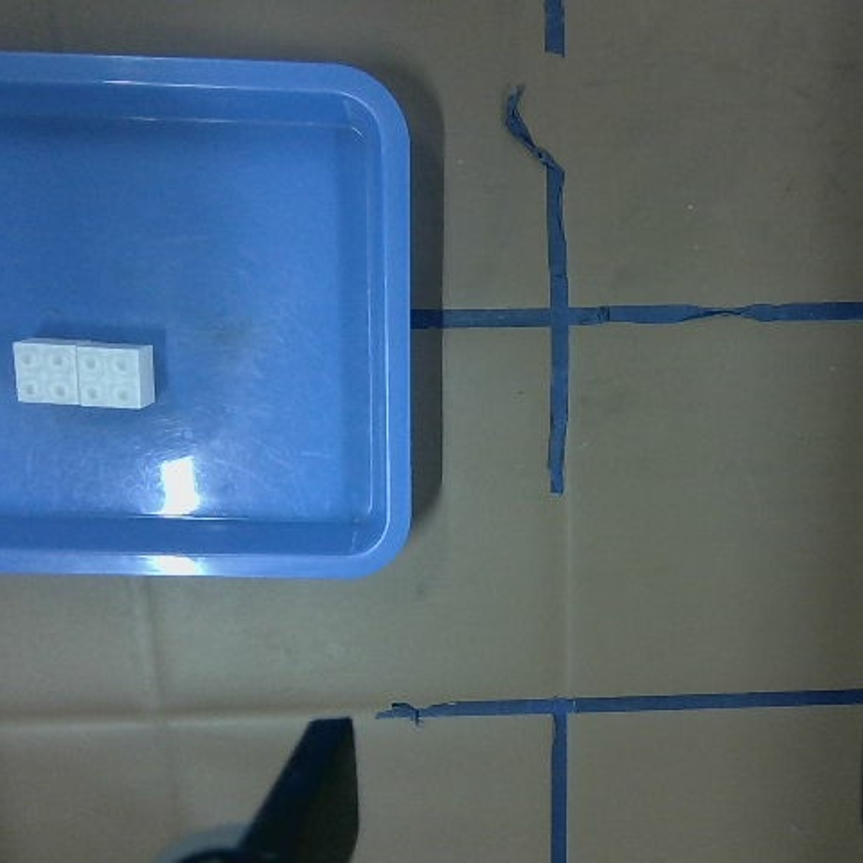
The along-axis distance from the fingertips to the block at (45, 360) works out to 28.6cm.
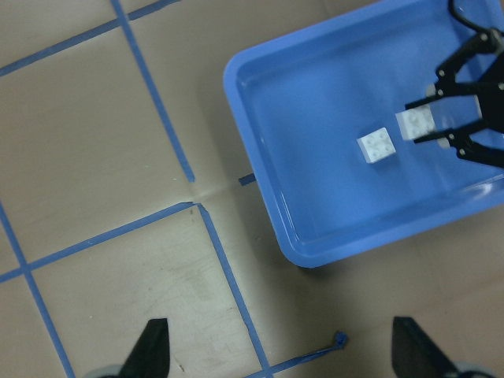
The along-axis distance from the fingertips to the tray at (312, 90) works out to 31.9cm.
